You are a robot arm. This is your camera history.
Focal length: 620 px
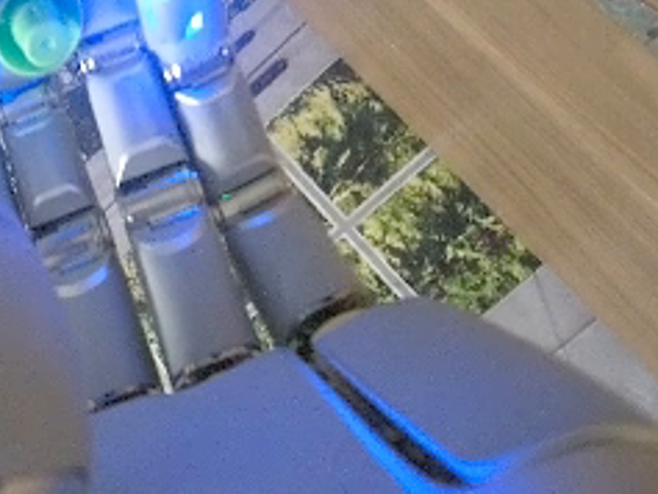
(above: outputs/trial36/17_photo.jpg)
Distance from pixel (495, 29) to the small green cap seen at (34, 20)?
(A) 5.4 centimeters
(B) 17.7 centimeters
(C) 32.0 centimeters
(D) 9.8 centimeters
C
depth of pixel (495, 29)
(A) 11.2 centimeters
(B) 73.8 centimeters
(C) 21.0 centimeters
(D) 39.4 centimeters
D
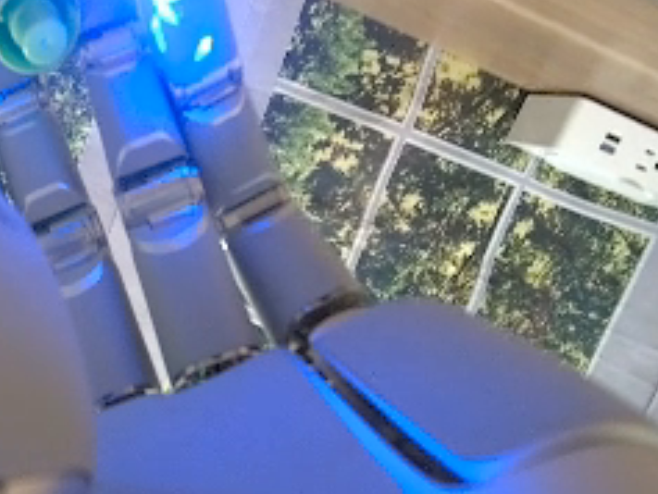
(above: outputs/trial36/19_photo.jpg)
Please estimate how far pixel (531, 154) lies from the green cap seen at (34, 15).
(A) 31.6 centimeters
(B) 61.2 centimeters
B
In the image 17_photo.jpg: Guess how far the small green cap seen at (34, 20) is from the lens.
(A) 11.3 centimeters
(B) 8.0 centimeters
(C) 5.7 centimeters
A
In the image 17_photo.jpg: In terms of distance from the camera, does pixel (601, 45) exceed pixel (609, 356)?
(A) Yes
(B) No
B
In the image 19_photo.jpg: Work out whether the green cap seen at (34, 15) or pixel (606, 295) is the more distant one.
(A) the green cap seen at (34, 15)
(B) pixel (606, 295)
B
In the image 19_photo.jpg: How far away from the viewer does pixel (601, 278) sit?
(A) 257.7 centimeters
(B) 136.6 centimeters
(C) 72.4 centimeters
C
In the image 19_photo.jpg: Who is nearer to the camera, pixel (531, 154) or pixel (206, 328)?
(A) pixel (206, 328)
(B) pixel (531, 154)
A
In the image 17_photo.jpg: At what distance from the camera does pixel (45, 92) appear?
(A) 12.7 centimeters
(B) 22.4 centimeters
A
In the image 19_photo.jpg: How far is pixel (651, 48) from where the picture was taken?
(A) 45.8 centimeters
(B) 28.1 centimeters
A
